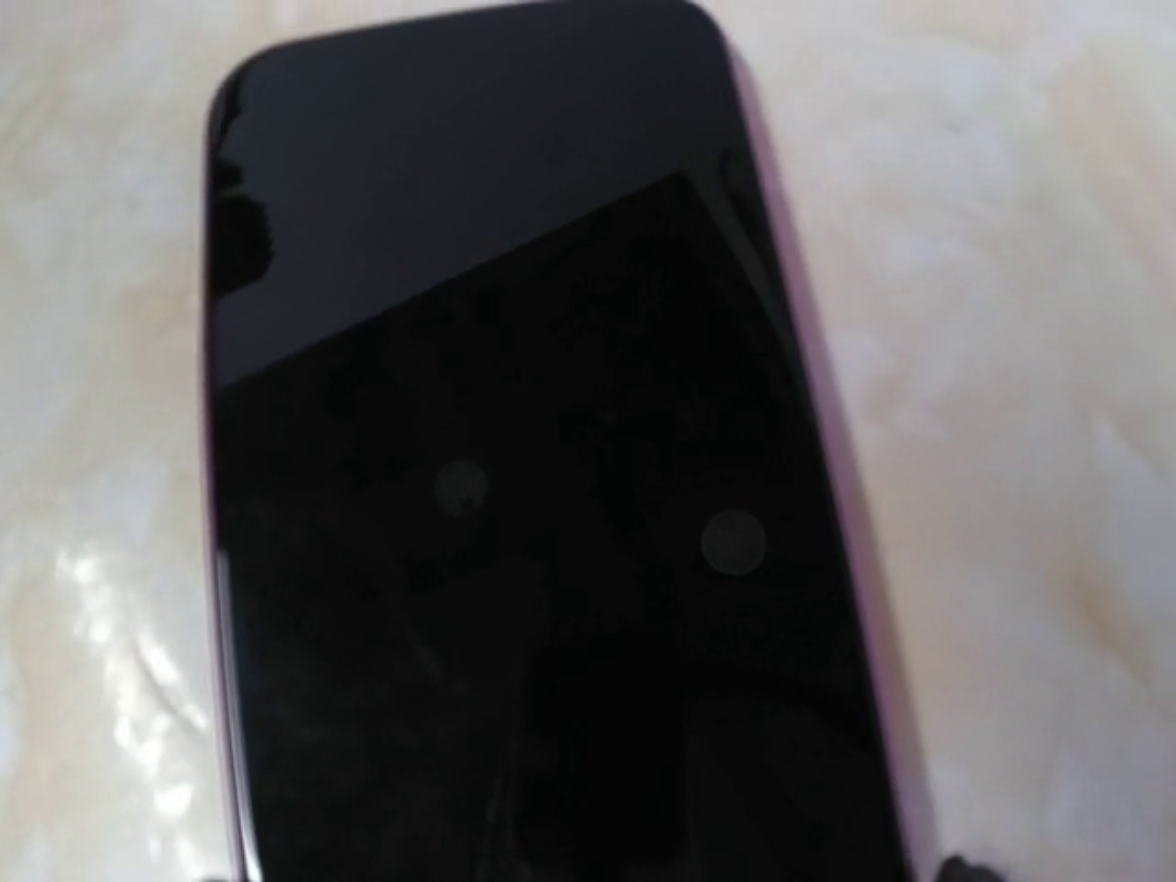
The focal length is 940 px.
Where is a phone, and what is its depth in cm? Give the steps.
Position in the image: (535, 517)
Edges: (208, 478), (844, 432)
Size in pixels = √((844 − 208)² + (478 − 432)²) = 638 px
Real size ≈ 7.7 cm
Distance from the camera = focal length × real size / size in pixels = 940 × 7.7 / 638 = 11.3 cm
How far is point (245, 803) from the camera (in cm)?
9.7
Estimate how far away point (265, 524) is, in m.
0.105
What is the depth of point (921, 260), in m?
0.120
